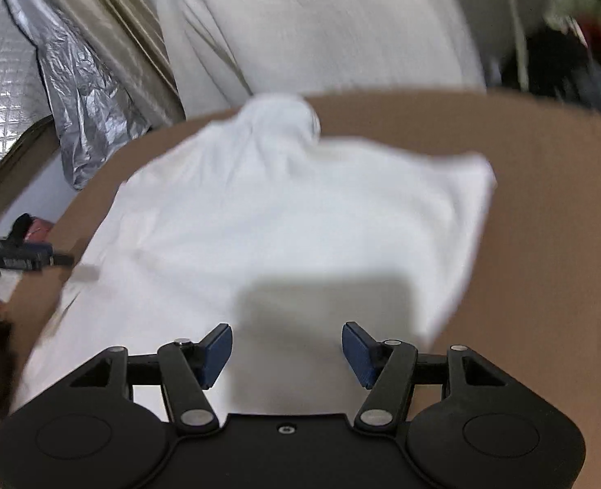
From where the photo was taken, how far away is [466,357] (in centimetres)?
8.2

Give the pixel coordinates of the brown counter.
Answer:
(535, 223)

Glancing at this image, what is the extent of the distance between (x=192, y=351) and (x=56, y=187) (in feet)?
4.846

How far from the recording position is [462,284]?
0.620ft

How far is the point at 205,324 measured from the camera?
0.238m

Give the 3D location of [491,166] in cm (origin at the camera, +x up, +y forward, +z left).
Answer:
(7.3, 23.5, -17.5)

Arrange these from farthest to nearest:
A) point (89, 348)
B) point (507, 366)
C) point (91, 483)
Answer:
point (89, 348) → point (507, 366) → point (91, 483)

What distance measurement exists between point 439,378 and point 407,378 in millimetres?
23

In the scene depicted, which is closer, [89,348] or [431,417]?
[431,417]

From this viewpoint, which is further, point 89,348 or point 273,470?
point 89,348

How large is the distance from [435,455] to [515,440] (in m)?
0.019

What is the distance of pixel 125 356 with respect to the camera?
79 mm

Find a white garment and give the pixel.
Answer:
[290,223]

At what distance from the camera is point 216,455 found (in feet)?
0.145

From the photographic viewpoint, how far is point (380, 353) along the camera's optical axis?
0.097 meters

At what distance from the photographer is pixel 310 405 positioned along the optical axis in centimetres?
17.4

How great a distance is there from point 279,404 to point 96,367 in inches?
5.42

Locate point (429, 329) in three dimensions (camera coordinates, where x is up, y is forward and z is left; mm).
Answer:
(-53, 178, -83)

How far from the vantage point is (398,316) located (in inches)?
7.46
